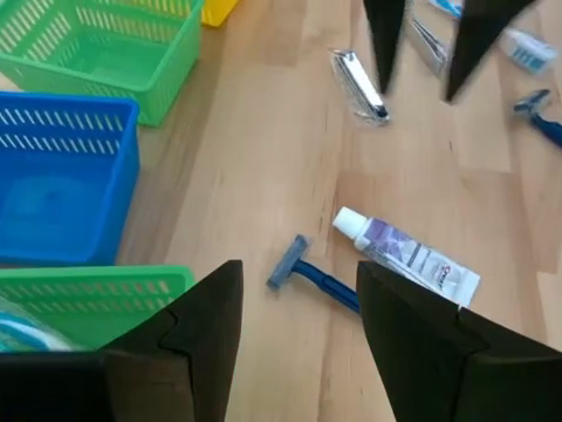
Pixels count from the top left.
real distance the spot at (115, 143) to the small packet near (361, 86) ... 8.1 inches
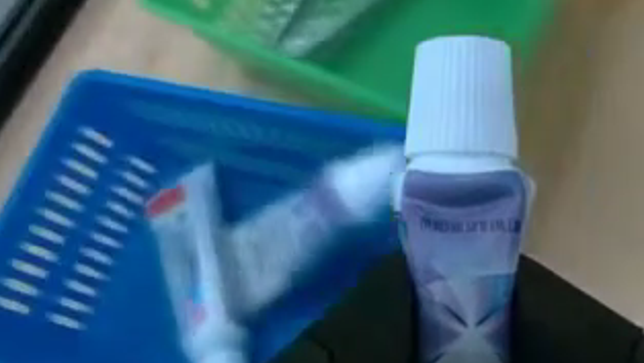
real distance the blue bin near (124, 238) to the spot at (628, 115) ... 8.4 inches
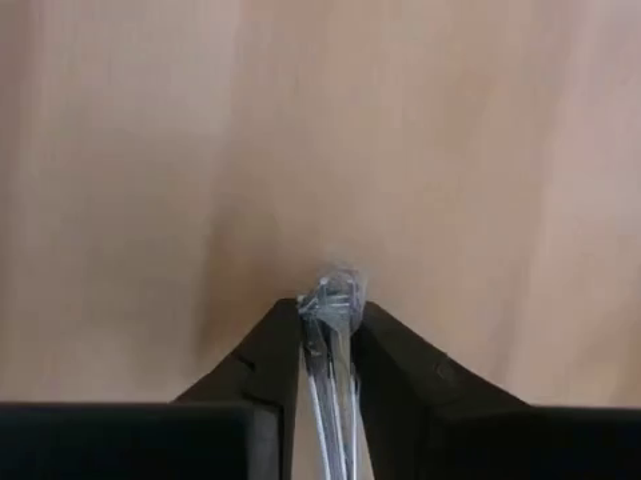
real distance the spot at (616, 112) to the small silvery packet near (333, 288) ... 4.1 inches
